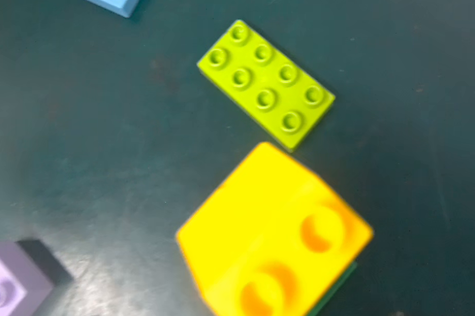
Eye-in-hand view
Query: From this photo, how wide is the yellow brick located at x=269, y=241? Reply in plain English.
Result: roughly 0.036 m
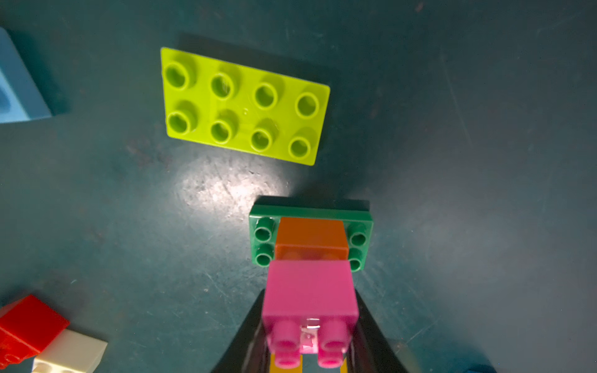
Query: From this photo, how wide is the pink brick located at x=309, y=315? Reply in plain English.
Result: roughly 0.031 m
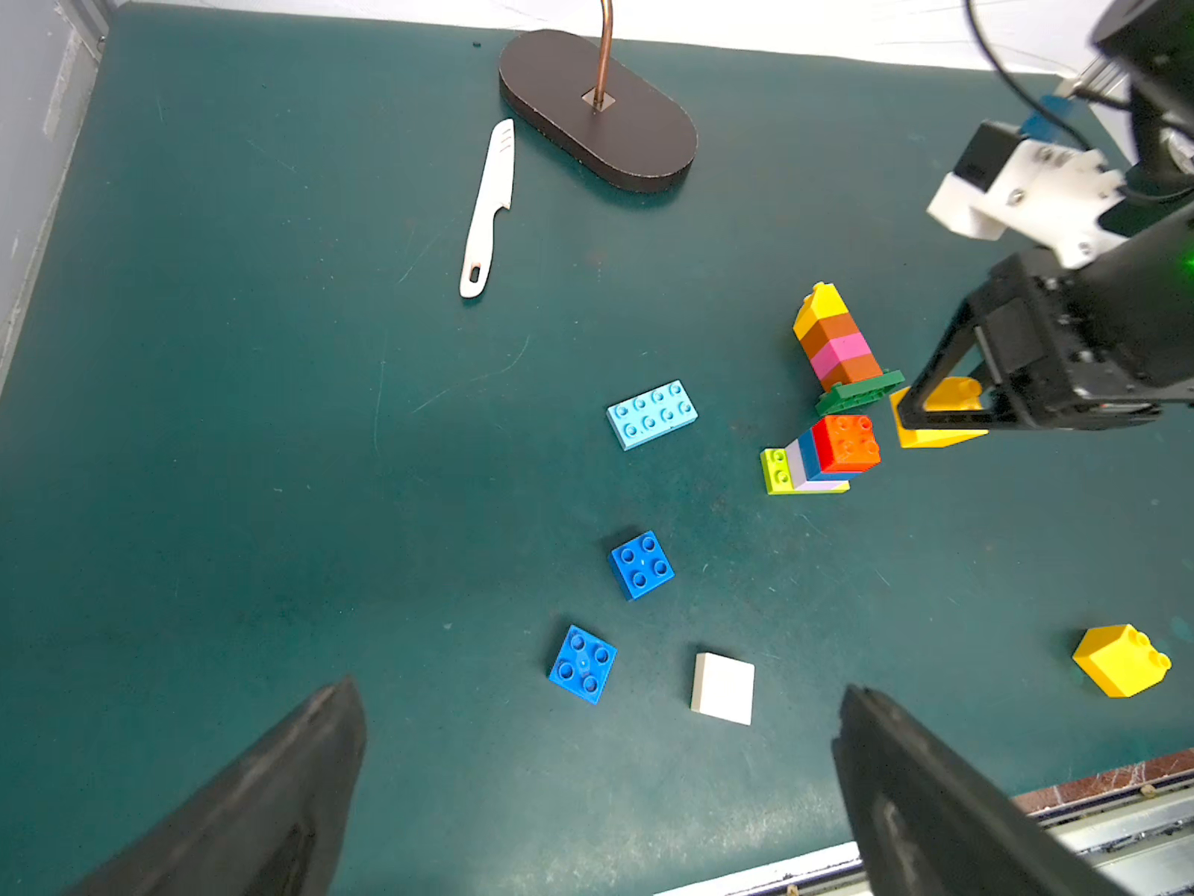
Query: From this photo, how wide is the orange brick located at x=845, y=443? Reply in plain English.
Result: roughly 0.038 m
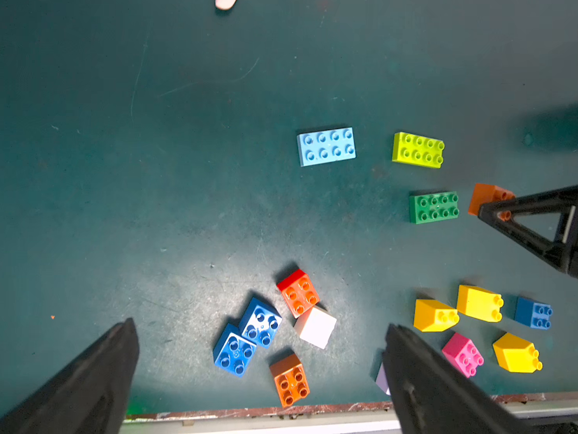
Query: From this photo, how wide is the lime brick located at x=417, y=150? Reply in plain English.
Result: roughly 0.033 m
